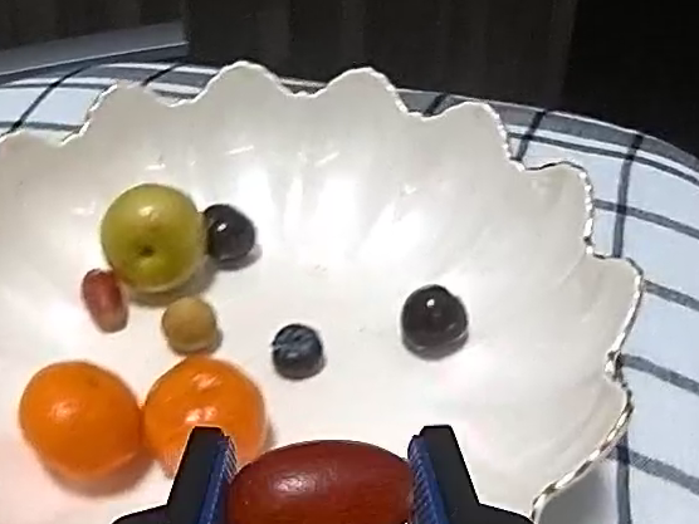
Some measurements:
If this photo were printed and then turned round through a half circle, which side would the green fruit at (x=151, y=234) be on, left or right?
Right
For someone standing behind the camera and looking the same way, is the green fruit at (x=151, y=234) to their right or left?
Left
